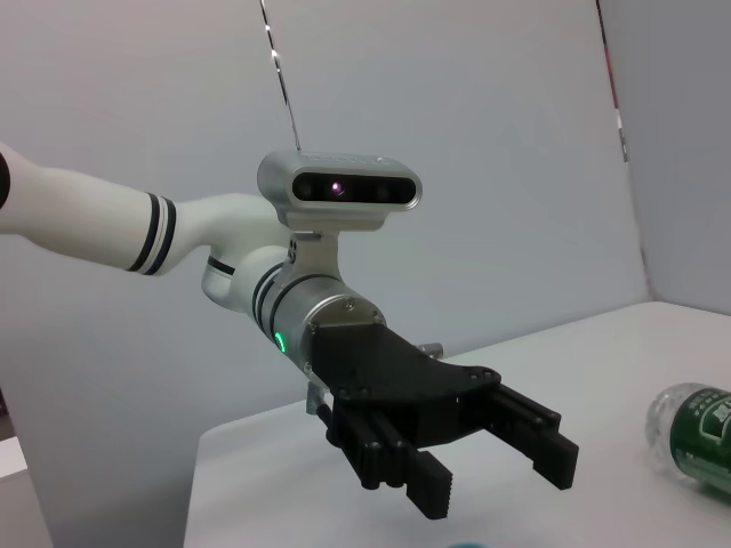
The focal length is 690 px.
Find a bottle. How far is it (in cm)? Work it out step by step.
Location: (697, 440)
Edges: (687, 383), (687, 484)
Size in the image = 484 - 383 = 101 px
True size ≈ 6.6 cm
Depth = focal length × true size / size in the image = 690 × 6.6 / 101 = 45.1 cm
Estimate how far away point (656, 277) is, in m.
0.886
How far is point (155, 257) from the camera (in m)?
0.505
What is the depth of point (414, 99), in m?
0.829
